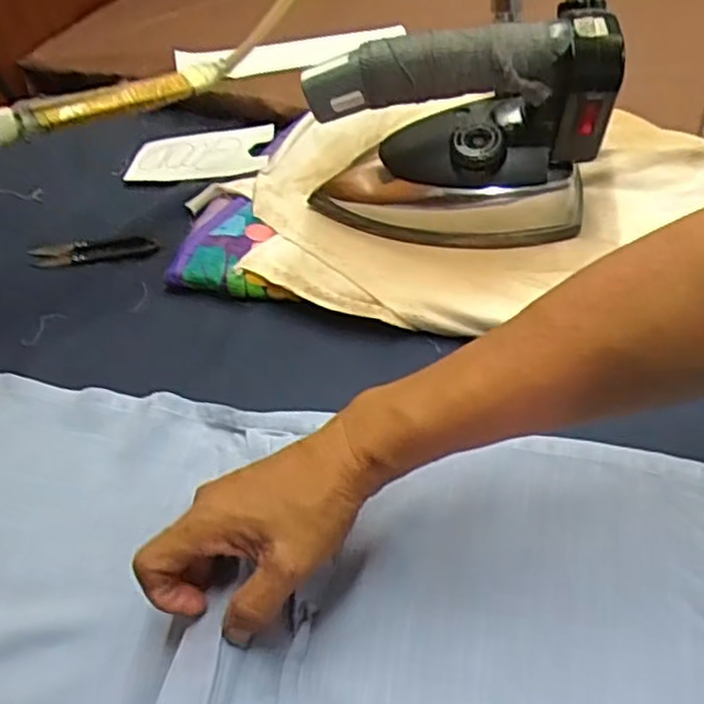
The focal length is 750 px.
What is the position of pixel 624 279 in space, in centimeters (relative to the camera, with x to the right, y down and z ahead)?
(11.5, -3.1, 31.3)

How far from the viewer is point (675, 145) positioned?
0.559 m

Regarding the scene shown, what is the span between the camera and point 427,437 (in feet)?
1.102

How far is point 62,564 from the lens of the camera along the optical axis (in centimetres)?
40.9

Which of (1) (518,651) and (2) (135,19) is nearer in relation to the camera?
(1) (518,651)

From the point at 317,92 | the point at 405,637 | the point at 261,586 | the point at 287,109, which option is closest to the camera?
the point at 261,586

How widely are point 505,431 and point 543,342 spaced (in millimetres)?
47

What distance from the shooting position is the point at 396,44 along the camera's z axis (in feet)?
1.539

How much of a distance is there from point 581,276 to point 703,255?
5.0 centimetres

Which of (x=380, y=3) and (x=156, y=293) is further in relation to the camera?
(x=380, y=3)

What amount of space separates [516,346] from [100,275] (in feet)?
1.188

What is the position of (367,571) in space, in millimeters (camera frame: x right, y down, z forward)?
(8, 114, 387)

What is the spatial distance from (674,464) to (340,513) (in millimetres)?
208

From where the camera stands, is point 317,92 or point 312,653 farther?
point 317,92

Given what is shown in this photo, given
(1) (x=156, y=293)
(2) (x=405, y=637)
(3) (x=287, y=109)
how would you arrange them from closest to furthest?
(2) (x=405, y=637), (1) (x=156, y=293), (3) (x=287, y=109)

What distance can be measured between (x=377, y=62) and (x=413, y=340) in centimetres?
17.8

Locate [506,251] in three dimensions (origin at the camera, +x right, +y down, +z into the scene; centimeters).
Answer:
(10.9, -7.1, 52.5)

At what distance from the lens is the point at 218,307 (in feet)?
1.772

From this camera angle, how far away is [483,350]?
34.0cm

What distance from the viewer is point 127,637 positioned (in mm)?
372

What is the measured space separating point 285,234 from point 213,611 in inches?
11.63

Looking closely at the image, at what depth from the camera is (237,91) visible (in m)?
0.691

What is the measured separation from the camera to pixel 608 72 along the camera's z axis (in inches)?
17.92
